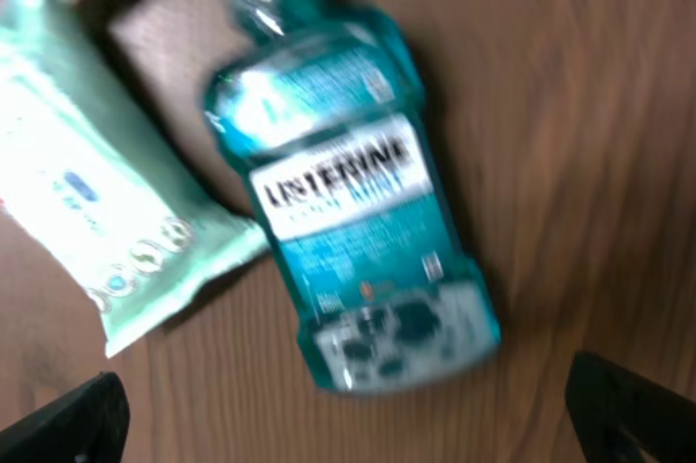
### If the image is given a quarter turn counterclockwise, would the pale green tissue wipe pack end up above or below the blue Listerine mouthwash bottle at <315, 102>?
below

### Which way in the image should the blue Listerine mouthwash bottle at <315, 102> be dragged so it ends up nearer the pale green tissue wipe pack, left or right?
left

